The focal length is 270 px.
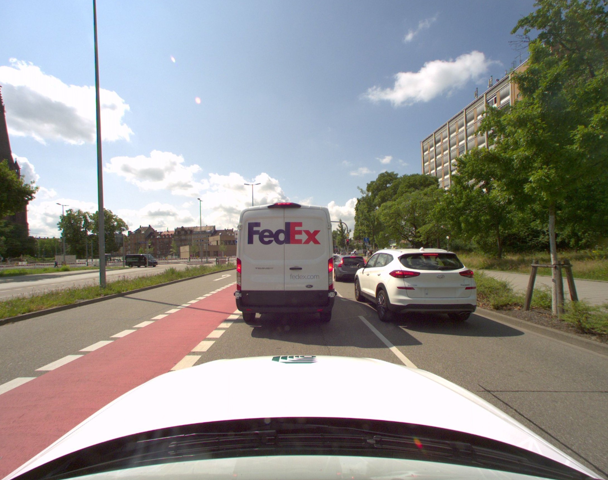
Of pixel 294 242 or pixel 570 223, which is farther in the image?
pixel 570 223

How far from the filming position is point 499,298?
6.86 metres

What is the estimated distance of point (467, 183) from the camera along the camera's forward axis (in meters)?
18.4

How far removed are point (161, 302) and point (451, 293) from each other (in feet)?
26.5

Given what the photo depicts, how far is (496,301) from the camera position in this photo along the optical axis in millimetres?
6841

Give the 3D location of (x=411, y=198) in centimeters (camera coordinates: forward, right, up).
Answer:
(3058, 1173, 447)

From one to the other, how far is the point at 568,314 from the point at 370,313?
11.8 feet

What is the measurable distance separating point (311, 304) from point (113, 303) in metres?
6.90

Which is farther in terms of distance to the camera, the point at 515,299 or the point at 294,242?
the point at 515,299

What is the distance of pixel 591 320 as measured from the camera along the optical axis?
182 inches

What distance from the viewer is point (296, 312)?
5.16m

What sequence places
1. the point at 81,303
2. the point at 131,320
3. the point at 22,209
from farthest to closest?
the point at 22,209 → the point at 81,303 → the point at 131,320

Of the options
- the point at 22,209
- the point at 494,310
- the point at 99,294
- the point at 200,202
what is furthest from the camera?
the point at 200,202

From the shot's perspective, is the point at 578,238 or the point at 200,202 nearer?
the point at 578,238

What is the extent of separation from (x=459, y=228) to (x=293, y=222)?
1613 centimetres

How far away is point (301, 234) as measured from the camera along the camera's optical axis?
17.5ft

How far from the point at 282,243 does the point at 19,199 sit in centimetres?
3029

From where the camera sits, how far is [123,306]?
25.5ft

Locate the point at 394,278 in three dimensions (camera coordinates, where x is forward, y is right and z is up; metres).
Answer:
(5.71, 1.87, -0.81)

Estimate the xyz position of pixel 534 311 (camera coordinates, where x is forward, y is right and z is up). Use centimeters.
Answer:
(624, 513, -160)

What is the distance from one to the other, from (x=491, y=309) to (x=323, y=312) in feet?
15.2

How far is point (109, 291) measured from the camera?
938cm

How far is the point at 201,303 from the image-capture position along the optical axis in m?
8.37
